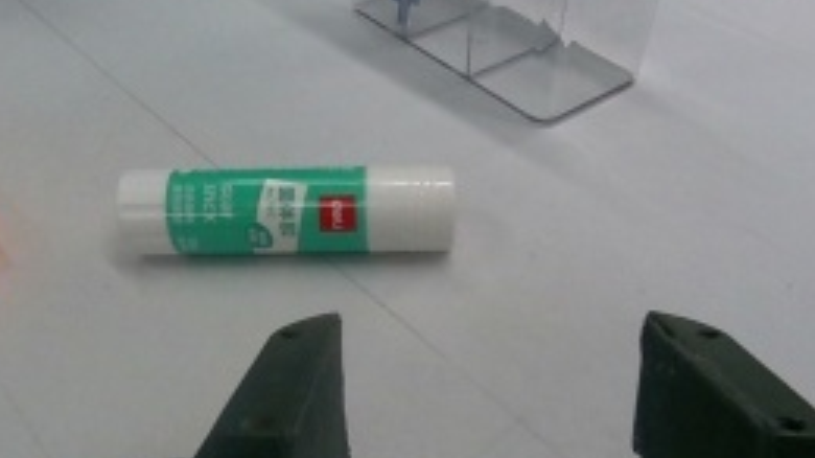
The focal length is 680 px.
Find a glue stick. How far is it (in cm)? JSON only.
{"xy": [274, 211], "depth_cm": 19.3}
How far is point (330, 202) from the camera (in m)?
0.193
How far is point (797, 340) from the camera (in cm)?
19.3
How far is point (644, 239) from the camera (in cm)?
21.9
